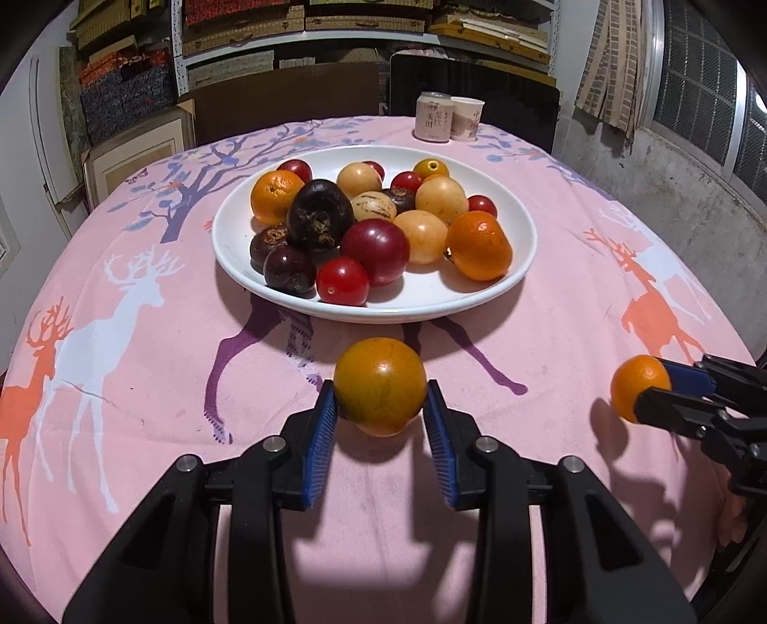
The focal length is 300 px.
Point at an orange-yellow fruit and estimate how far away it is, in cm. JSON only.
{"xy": [380, 383], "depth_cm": 10.0}
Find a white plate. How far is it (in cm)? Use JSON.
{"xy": [520, 268], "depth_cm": 16.4}
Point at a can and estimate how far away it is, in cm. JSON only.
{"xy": [433, 116], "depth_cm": 41.0}
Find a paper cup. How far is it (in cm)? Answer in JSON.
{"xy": [466, 117], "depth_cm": 43.0}
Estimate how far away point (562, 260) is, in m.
0.226
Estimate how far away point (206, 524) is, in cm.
5.2
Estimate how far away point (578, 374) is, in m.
0.152
